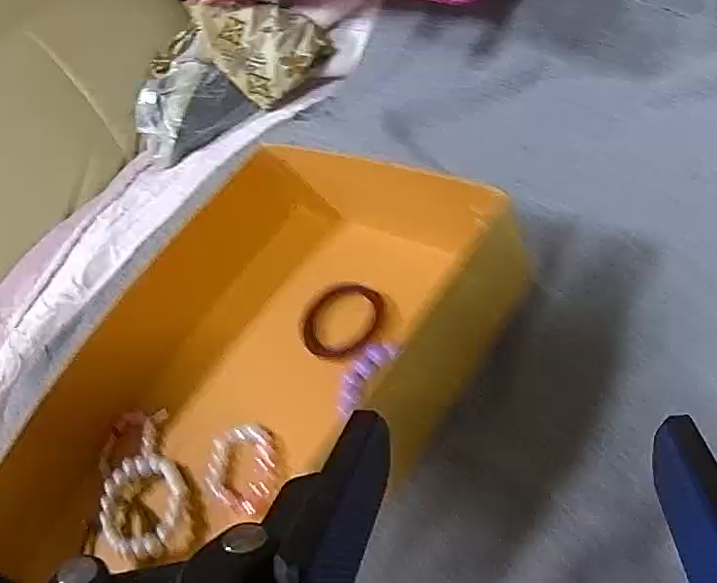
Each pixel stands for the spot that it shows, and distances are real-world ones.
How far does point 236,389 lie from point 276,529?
262mm

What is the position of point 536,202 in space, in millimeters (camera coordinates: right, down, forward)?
(107, -54, 346)

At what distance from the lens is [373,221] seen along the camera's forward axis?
1.242ft

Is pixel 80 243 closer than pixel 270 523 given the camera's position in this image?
No

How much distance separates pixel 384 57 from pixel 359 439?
1.644 ft

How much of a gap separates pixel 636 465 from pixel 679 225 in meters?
0.142

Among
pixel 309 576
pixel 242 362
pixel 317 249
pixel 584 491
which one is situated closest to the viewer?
pixel 309 576

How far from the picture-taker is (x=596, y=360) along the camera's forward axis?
26.2cm

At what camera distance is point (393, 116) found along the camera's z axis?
1.540 ft

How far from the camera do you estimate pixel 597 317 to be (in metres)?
0.275

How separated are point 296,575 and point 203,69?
64.5 centimetres

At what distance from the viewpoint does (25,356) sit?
48.8 centimetres

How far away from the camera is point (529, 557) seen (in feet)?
0.721

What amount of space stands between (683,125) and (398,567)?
32.1cm

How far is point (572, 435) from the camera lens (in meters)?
0.245

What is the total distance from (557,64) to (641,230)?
21.9 cm

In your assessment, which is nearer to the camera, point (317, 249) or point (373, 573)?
point (373, 573)

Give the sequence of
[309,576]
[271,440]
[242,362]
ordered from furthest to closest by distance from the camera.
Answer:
[242,362] → [271,440] → [309,576]

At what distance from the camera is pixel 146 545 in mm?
279

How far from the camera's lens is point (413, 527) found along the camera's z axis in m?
0.251

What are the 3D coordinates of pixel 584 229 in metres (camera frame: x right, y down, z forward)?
(0.125, -0.035, 0.314)

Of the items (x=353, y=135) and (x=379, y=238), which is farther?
(x=353, y=135)

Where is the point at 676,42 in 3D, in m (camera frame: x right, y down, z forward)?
(0.247, -0.204, 0.400)
